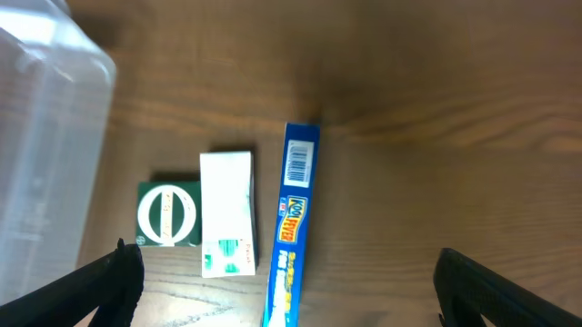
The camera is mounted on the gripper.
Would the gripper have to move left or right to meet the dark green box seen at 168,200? left
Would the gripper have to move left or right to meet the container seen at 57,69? left
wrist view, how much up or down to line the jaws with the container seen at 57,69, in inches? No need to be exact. up: 1
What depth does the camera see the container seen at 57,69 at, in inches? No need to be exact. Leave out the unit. 13
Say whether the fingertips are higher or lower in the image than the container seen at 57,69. lower
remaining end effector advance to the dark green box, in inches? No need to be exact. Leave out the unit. 7
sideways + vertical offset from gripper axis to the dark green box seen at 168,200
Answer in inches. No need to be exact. left: 5; down: 3
